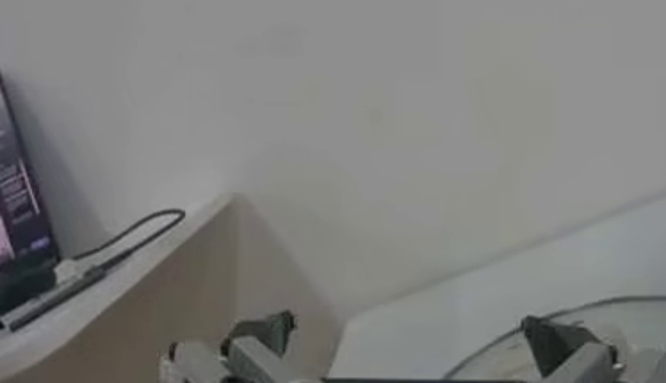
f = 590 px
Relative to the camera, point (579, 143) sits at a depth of 605 millimeters.
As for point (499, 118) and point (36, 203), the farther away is point (36, 203).
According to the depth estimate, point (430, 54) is 619 millimeters from the camera.
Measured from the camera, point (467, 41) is 606 millimeters away.
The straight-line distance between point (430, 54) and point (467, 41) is 41 millimeters.
